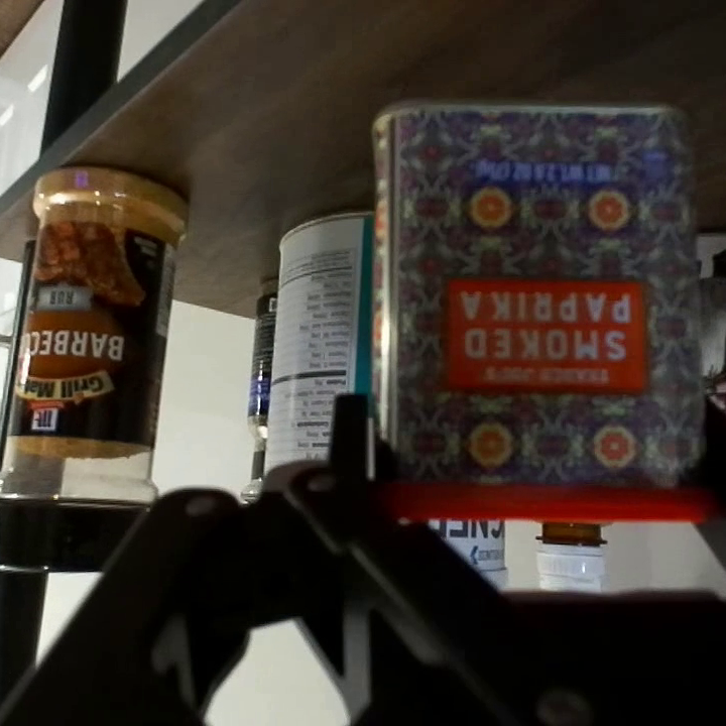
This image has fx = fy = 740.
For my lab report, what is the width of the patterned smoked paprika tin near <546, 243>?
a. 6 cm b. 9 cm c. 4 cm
a.
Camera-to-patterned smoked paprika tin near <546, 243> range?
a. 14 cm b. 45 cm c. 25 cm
a.
